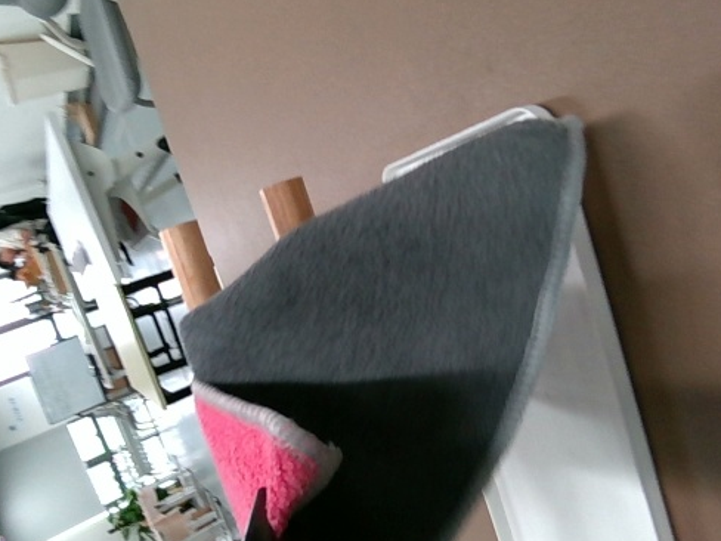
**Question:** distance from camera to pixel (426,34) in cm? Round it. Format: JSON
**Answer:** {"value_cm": 25}

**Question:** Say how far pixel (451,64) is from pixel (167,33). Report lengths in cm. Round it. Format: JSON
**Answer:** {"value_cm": 35}

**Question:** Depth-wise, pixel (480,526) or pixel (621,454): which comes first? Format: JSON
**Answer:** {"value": "pixel (621,454)"}

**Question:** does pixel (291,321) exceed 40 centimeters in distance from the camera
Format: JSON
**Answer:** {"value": false}

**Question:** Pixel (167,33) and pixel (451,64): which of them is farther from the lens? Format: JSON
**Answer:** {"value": "pixel (167,33)"}

